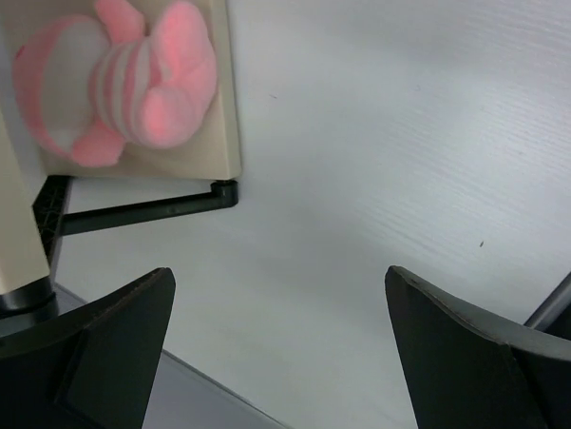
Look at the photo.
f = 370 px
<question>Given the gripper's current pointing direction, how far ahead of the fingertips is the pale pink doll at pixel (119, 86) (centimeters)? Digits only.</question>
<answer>16.3</answer>
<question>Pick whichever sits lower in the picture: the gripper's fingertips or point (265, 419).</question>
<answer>point (265, 419)</answer>
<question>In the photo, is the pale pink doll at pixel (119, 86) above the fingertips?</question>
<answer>yes</answer>
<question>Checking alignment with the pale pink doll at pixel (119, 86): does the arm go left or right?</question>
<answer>left</answer>
